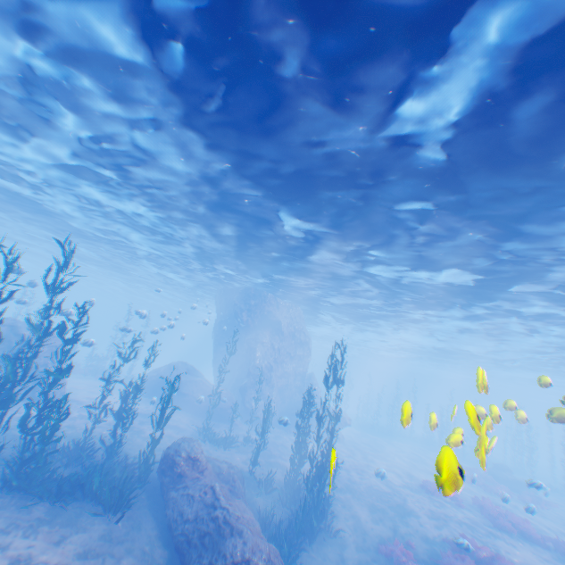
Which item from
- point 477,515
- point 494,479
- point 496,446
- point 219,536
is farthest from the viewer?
point 496,446

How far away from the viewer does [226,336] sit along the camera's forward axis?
108 ft

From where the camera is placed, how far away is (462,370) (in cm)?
5336

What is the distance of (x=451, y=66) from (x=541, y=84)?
6.45ft

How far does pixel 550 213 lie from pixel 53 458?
20342mm

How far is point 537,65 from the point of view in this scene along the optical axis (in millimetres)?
5941

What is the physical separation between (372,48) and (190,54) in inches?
180

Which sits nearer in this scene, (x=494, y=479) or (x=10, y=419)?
(x=10, y=419)

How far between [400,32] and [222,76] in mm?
4512

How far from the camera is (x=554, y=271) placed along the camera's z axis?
13296 mm

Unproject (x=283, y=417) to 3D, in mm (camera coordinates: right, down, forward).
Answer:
(40, 7554, 15954)

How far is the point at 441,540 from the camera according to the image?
44.6 feet

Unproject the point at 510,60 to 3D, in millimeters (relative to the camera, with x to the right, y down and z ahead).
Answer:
(4737, -4608, 5960)

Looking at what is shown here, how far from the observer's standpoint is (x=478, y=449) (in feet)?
15.8

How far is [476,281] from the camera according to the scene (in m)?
16.2

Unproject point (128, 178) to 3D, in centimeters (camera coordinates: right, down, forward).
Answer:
(-769, -521, 1429)

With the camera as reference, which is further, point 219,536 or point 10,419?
point 10,419

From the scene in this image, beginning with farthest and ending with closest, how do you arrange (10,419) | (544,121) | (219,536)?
(10,419)
(219,536)
(544,121)

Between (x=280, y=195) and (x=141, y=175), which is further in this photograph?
(x=141, y=175)

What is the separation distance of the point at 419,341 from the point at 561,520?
18.9 m

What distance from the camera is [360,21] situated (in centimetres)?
594

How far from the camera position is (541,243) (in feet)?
37.8

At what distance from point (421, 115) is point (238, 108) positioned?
5214mm
